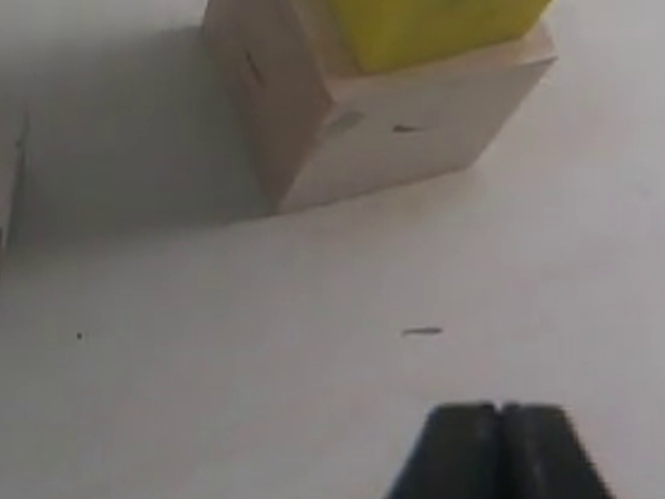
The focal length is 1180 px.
What's the distance from my viewpoint to the spot at <369, 56>? [cm] Just the number. Answer: 33.7
What depth would a depth sensor at the camera report for the spot at <499, 297>? [cm] Just the number. Answer: 41.9
is the camera less than 50 cm away from the spot at <519, 66> Answer: yep
Range to the spot at <468, 51>? [cm] Just the number. Answer: 35.6
